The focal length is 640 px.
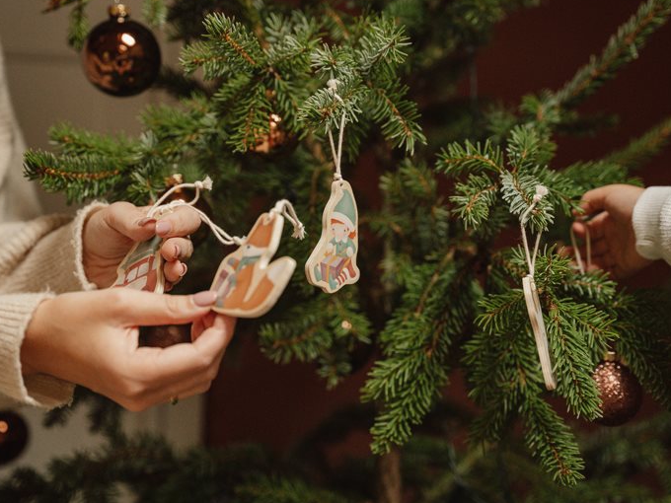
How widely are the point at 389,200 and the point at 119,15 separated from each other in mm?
362

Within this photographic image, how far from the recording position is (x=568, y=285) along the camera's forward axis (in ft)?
1.91

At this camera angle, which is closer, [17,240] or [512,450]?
[17,240]

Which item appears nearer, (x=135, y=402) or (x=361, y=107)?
(x=135, y=402)

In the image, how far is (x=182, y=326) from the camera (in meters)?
0.54

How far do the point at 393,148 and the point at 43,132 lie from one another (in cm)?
70

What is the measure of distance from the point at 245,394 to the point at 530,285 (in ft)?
3.01

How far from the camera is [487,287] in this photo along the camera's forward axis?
2.08 feet

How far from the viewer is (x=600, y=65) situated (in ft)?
2.36

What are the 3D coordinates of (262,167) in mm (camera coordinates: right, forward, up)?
(-86, 767, 101)

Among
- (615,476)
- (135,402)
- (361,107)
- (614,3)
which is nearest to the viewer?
(135,402)

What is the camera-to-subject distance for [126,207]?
1.88 ft

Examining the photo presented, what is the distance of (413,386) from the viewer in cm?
60

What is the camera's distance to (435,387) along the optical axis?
61 cm

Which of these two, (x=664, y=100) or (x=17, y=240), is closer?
(x=17, y=240)

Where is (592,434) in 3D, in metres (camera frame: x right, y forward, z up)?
(0.41, 1.02, -0.29)

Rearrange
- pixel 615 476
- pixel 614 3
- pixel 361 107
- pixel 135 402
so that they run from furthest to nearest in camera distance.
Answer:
pixel 614 3
pixel 615 476
pixel 361 107
pixel 135 402

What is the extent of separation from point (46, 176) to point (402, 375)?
15.0 inches

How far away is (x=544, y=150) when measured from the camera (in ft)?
2.09

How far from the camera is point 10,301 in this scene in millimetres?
557

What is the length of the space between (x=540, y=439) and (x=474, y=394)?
0.07 meters

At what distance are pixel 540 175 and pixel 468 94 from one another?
2.08 ft

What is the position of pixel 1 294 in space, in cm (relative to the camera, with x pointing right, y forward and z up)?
(-33, 64, -4)
